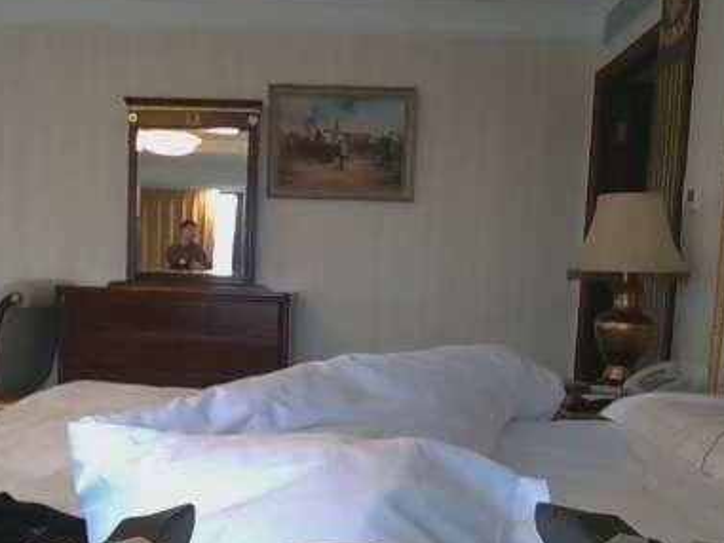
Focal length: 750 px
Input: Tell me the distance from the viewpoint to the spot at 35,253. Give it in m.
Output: 3.862 meters
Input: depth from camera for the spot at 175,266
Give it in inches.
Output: 152.5 inches
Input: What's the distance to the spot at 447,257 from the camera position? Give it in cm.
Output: 392.1 centimeters
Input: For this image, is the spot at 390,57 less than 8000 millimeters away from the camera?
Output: yes
